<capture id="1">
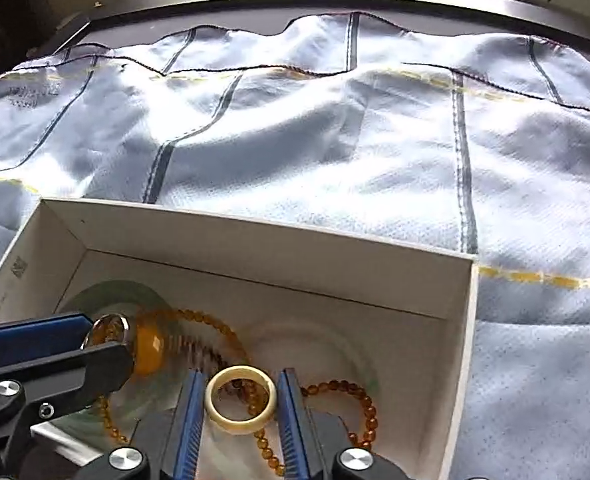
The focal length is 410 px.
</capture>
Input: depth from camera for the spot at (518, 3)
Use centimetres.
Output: 34.8 cm
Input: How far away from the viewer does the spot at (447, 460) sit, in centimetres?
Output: 8.6 cm
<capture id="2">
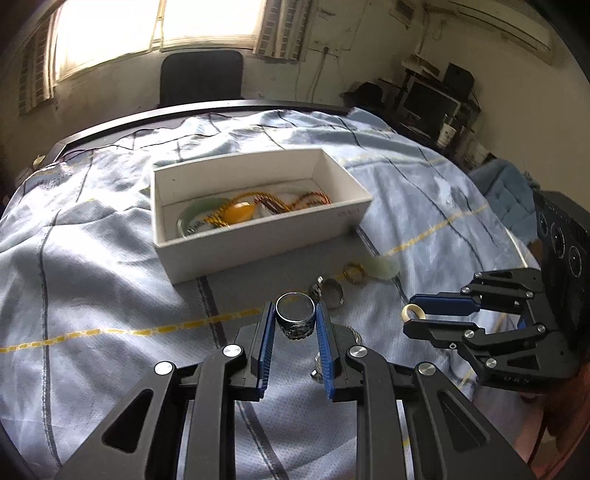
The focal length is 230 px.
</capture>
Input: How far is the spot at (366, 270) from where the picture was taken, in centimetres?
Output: 20.3 cm
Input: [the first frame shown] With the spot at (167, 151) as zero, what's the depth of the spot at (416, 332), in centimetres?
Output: -6.3 cm
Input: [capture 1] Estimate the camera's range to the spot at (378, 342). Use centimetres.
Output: 15.2 cm
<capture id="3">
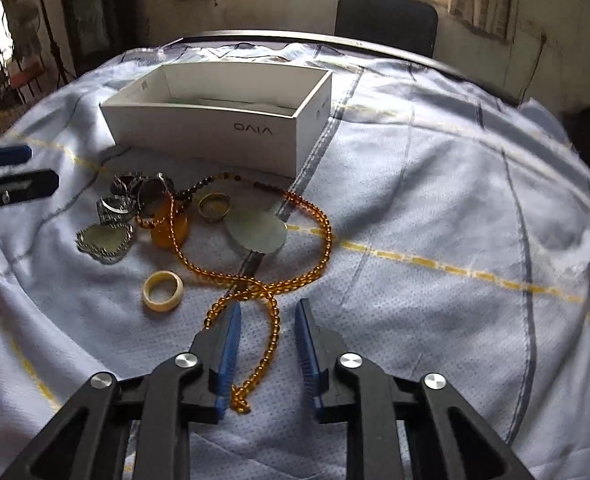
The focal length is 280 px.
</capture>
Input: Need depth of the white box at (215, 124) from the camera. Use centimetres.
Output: 16.4 cm
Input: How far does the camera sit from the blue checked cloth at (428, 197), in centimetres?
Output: 17.3 cm
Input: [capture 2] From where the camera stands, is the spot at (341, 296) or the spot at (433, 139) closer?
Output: the spot at (341, 296)
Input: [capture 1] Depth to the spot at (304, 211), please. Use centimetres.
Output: 19.8 cm
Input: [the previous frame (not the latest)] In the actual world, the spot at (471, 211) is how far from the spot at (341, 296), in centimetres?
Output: 38.4 cm
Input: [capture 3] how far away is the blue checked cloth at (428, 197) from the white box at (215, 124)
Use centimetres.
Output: 14.9 cm
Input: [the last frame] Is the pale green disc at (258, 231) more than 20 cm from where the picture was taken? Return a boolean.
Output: false
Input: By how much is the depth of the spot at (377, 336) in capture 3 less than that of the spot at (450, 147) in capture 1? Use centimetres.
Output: 10.6 cm
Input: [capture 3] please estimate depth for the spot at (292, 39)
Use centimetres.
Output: 45.1 cm
